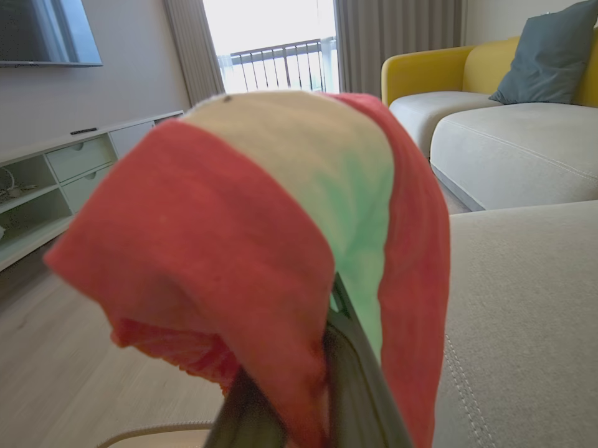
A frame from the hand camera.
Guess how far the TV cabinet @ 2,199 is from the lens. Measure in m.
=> 1.211 m
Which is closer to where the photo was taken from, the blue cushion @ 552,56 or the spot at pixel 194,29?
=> The blue cushion @ 552,56
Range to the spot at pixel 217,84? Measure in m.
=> 3.247 m
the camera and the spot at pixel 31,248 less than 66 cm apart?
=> No
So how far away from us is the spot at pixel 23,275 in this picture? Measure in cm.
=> 134.8 cm
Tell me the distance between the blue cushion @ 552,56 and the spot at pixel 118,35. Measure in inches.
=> 107.3 in
